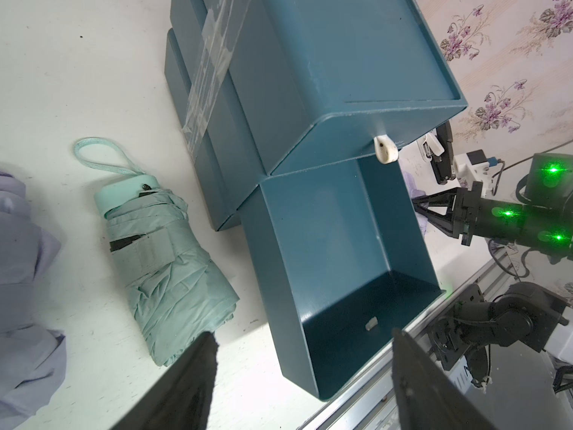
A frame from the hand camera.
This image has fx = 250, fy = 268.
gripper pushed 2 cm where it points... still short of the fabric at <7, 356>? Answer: Yes.
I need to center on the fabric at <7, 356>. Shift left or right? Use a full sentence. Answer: Relative to the end effector, the fabric at <7, 356> falls on the left.
